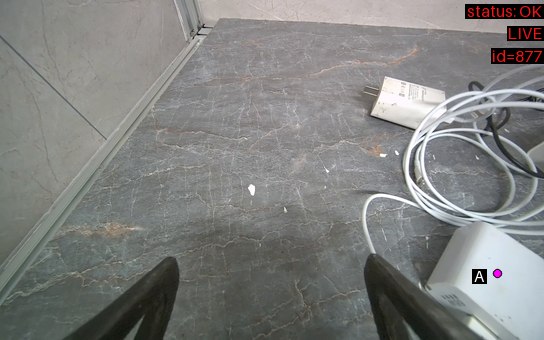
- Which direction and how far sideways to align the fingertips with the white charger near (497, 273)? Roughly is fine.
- Right 13 cm.
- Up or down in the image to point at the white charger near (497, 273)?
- Down.
